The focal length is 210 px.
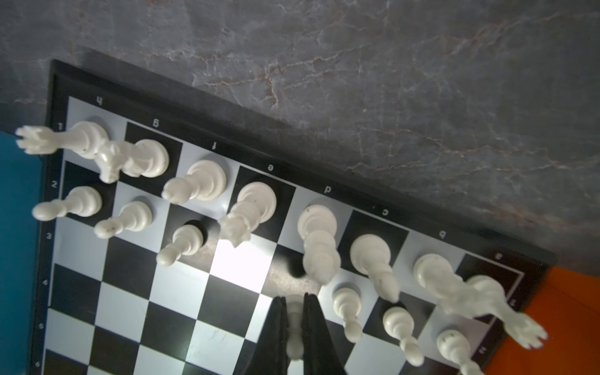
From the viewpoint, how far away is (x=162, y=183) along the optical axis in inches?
4.49

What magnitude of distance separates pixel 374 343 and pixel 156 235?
0.140 meters

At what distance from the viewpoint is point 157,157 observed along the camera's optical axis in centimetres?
10.5

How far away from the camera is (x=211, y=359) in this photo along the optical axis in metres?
0.134

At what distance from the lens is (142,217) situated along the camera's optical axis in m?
0.113

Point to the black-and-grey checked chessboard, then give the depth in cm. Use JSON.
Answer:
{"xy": [123, 305], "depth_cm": 13.1}

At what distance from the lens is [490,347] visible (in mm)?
119

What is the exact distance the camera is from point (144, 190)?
0.380ft

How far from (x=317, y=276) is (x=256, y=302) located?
7.0 cm

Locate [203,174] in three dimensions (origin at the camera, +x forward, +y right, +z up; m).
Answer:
(0.100, -0.043, 0.005)

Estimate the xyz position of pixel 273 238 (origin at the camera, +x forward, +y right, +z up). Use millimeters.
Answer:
(115, -11, -27)

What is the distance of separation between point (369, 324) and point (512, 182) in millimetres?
110

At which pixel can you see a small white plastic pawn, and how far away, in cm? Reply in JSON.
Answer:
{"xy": [294, 341], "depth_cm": 7.9}

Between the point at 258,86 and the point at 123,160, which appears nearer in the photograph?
the point at 123,160

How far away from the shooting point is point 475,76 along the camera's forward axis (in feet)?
0.358

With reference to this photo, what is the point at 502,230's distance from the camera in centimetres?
12.2

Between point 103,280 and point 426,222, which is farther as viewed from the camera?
point 103,280

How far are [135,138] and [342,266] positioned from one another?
5.05 inches
